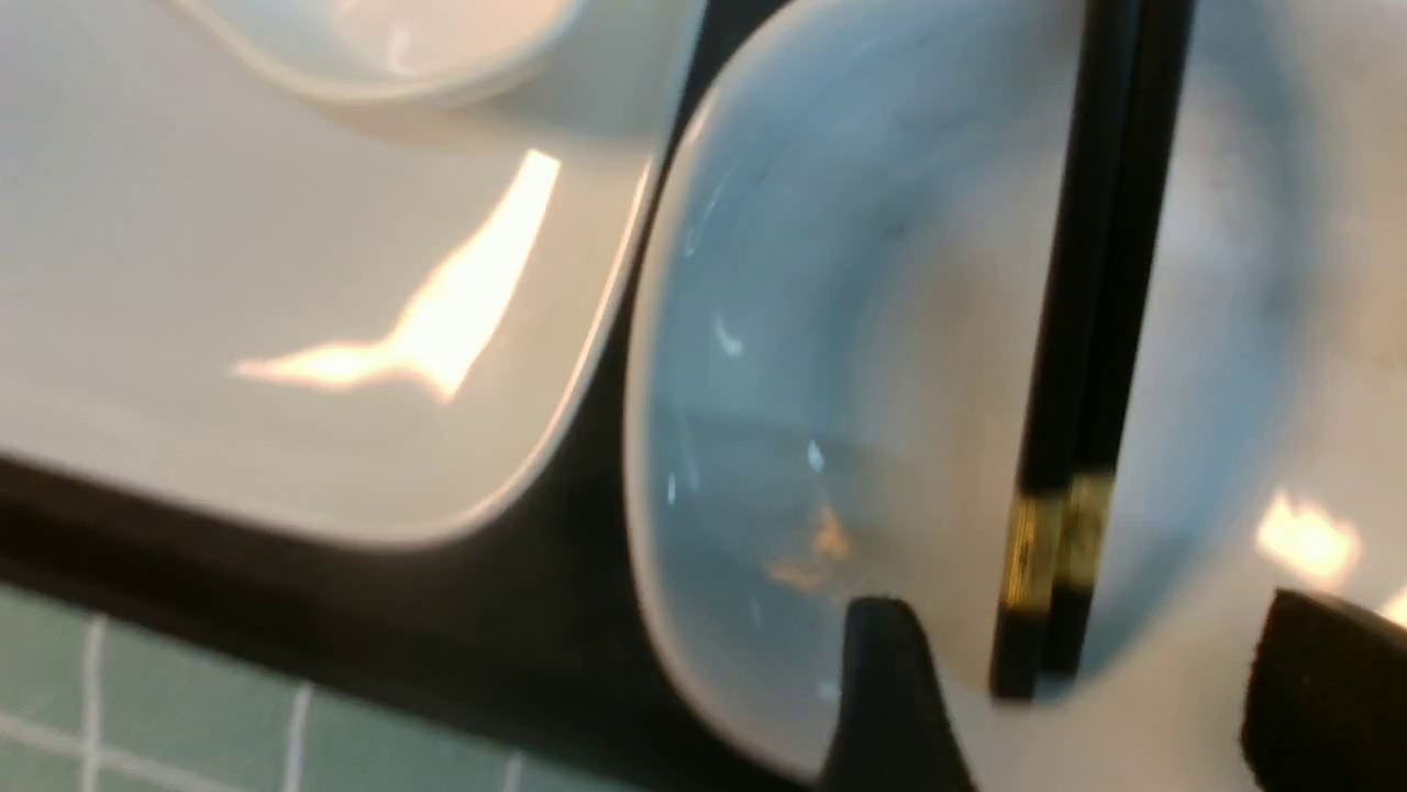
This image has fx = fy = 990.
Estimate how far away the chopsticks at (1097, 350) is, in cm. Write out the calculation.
Physical size ~ 1.4 cm
Edges: (1038, 342), (1135, 356)
Apparent size = sqrt((1135 - 1038)**2 + (356 - 342)**2) = 98 px
Distance = focal length * physical size / apparent size = 990 * 1.4 / 98 = 14.1 cm
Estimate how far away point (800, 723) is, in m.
0.16
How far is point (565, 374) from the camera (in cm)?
16.7
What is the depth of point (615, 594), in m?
0.19
